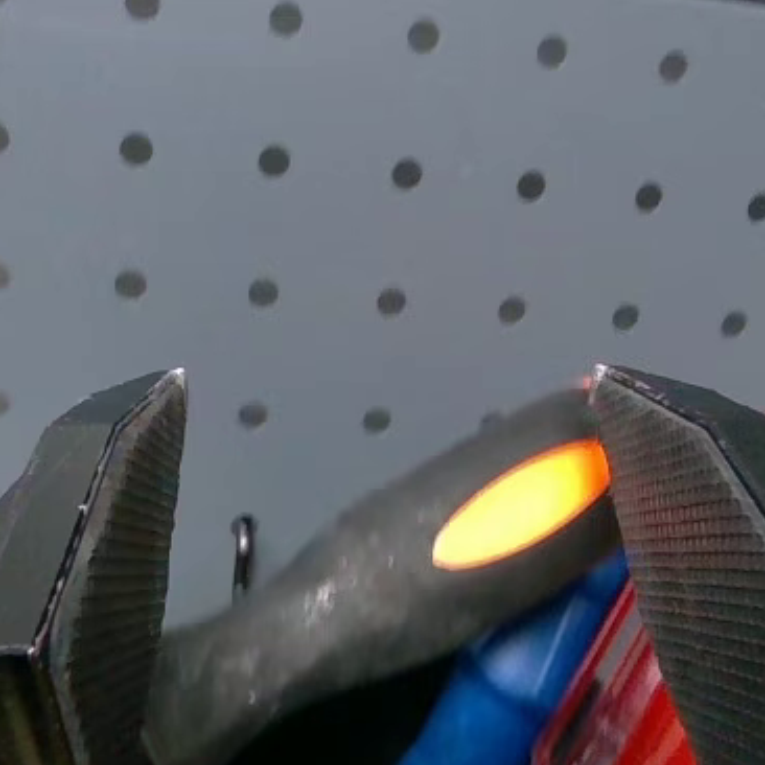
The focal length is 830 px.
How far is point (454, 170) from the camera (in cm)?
17.3
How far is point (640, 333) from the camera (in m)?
0.188
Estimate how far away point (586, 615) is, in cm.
10.4
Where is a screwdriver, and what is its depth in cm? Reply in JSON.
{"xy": [483, 519], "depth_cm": 10.0}
